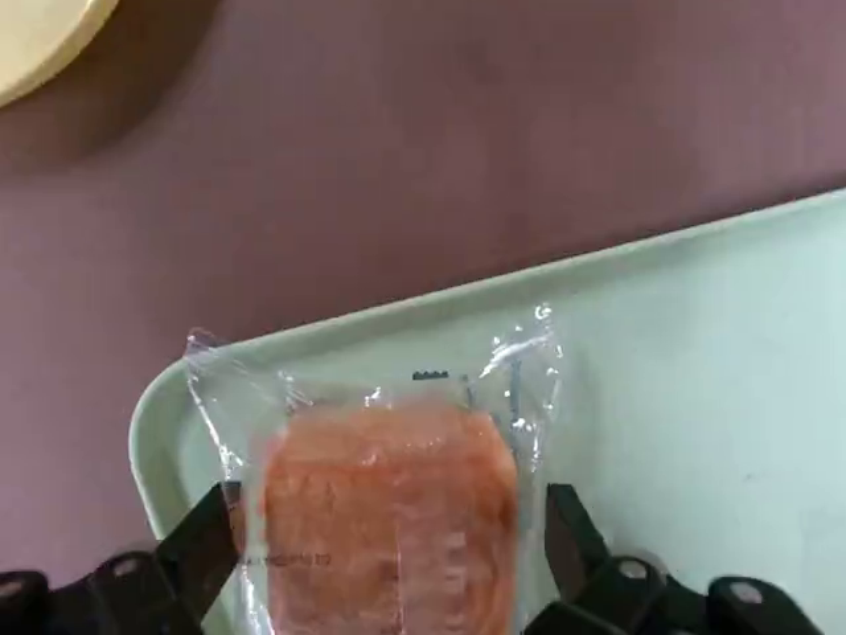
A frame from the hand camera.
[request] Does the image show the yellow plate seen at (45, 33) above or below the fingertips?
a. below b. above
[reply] b
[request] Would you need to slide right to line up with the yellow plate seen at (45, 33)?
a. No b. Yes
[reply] a
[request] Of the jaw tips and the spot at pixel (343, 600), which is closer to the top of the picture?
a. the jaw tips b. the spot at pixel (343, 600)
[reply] a
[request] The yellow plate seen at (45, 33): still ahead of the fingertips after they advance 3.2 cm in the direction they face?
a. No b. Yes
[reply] a
